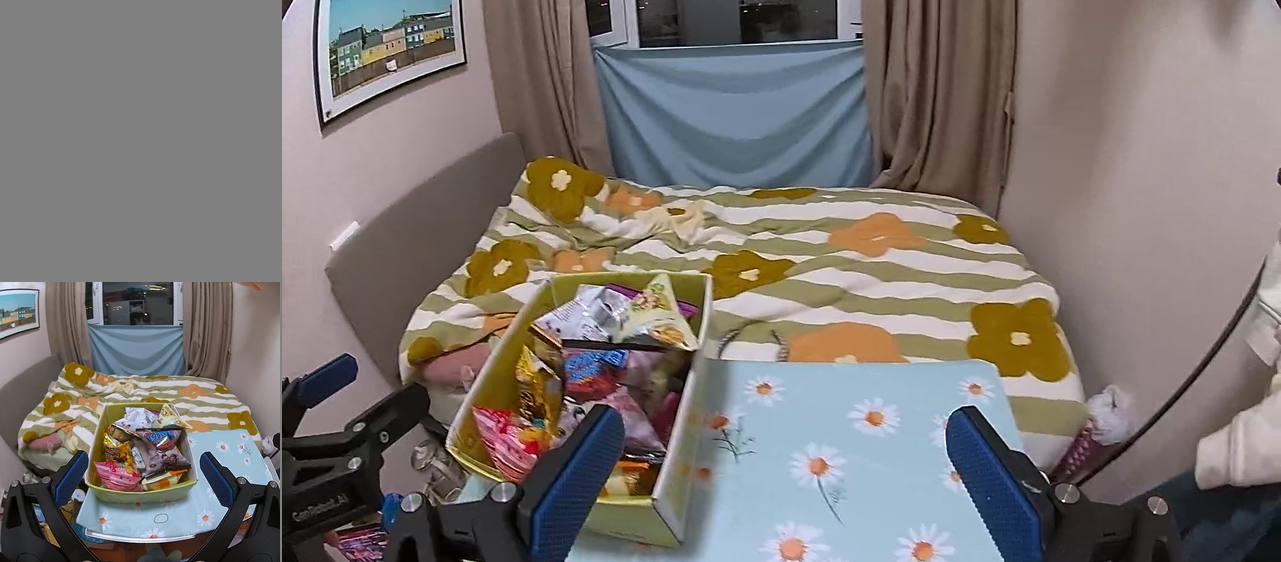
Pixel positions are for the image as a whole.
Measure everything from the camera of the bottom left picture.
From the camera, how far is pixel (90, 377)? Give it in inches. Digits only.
47

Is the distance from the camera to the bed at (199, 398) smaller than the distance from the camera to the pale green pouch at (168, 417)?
No.

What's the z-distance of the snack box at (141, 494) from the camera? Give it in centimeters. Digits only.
29

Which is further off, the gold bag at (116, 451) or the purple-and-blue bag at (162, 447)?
gold bag

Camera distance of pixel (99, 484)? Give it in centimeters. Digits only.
37

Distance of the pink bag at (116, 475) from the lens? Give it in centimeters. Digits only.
31

